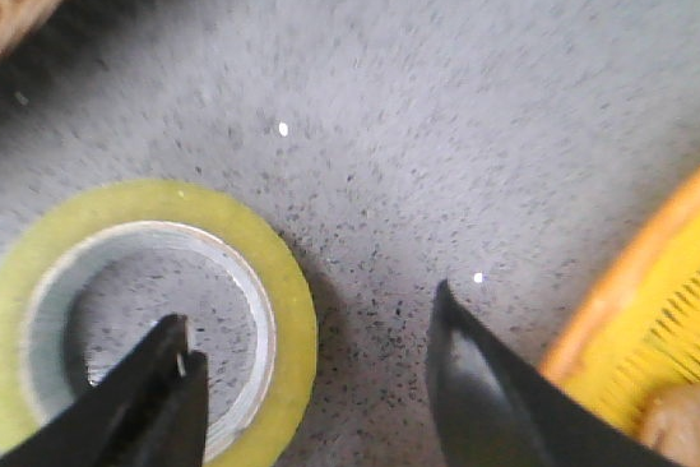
**Relative to the tape at <180, 208>, is steering to the right a move toward or away from it?**
Away from

**Would you need to subtract from the yellow basket at <639, 338>'s x-coordinate to reach the centre's x?**
Yes

